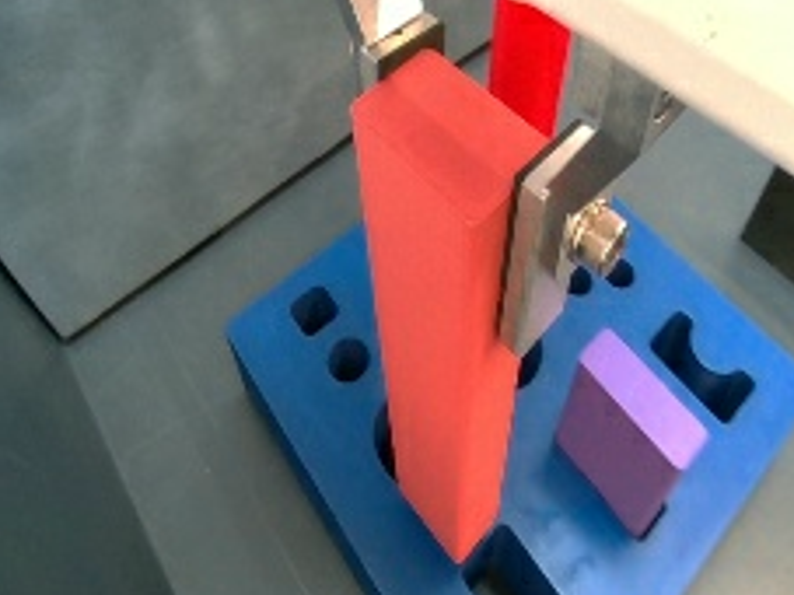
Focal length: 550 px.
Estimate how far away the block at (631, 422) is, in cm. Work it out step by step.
True span ≈ 5.1 cm
Edges: (583, 471), (667, 387)
Apparent span = √((667 − 583)² + (471 − 387)²) = 119 px
Depth = focal length × true span ÷ apparent span = 550 × 5.1 ÷ 119 = 23.6 cm
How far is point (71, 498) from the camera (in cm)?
25.9
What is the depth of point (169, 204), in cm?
37.5
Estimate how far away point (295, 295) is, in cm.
31.0
